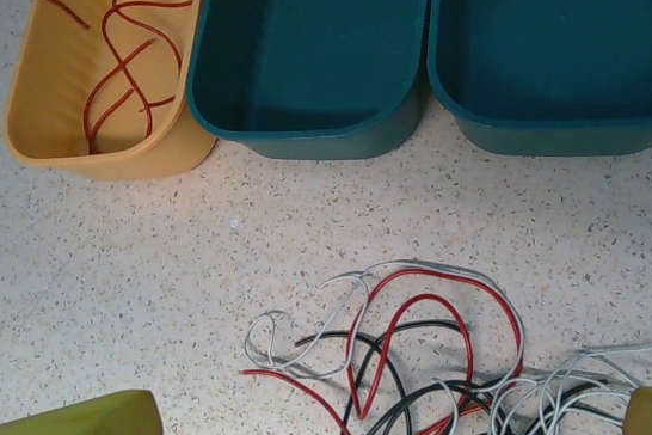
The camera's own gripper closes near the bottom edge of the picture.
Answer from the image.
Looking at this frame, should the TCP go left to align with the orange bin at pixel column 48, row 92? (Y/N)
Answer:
Y
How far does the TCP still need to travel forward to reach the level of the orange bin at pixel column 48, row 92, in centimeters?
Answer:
33.3
